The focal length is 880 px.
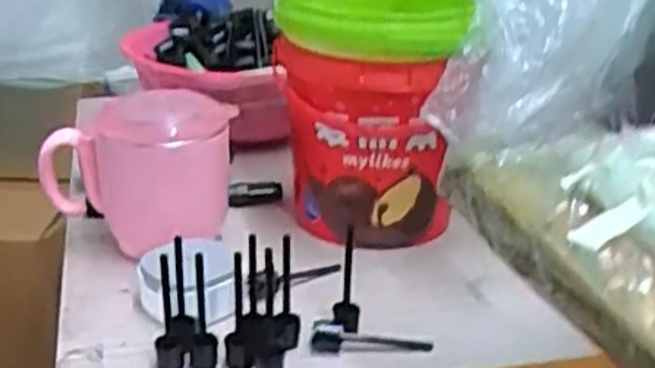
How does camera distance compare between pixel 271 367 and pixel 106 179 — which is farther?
pixel 106 179

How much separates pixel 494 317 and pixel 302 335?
0.384 feet

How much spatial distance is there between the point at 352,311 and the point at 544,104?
0.169 m

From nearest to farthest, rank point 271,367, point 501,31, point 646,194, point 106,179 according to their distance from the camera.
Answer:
point 646,194
point 271,367
point 501,31
point 106,179

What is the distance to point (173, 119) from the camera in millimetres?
493

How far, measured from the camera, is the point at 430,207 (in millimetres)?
547

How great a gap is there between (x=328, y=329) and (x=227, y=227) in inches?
7.18

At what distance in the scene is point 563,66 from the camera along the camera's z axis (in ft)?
1.658

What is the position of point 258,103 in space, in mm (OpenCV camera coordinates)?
(-52, -60, 660)

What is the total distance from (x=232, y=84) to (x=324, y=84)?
167 millimetres

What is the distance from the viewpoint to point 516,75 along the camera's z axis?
48.5cm

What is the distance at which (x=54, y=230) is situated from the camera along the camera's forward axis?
1406 mm

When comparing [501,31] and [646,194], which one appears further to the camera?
[501,31]

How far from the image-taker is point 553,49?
49.7 cm

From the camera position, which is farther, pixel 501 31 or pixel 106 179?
pixel 106 179

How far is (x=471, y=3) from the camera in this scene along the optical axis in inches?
20.24

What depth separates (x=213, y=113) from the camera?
51.9 centimetres

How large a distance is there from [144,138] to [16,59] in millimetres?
1121

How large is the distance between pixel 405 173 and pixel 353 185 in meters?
0.032

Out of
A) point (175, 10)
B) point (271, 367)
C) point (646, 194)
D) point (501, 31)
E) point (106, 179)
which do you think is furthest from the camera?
point (175, 10)

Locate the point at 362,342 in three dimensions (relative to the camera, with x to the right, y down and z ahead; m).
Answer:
(0.018, 0.083, 0.459)

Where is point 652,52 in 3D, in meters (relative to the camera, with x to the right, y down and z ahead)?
(0.173, -0.070, 0.465)

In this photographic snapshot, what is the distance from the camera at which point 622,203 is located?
284 millimetres
